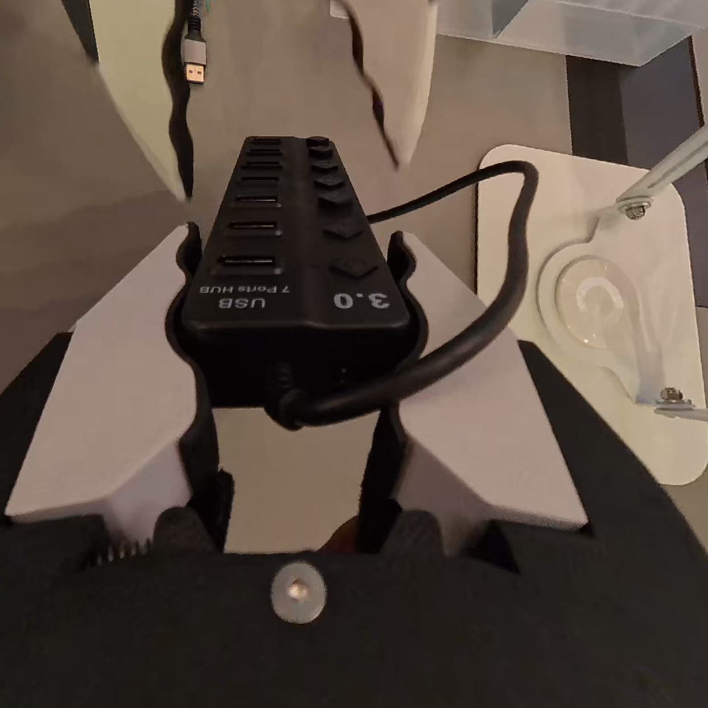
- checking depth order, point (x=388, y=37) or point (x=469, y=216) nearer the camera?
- point (x=388, y=37)
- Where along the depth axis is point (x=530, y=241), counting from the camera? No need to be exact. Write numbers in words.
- three hundred thirty-four millimetres
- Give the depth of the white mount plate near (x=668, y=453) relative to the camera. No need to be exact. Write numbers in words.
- three hundred forty-eight millimetres
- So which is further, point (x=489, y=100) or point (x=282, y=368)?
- point (x=489, y=100)
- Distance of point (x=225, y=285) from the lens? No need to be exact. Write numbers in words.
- ninety-five millimetres
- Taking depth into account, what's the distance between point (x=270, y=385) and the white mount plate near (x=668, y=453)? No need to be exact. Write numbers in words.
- three hundred forty-five millimetres
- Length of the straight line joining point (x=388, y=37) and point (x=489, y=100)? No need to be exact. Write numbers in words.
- two hundred fifty-five millimetres
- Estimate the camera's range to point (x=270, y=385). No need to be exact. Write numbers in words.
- eighty-eight millimetres
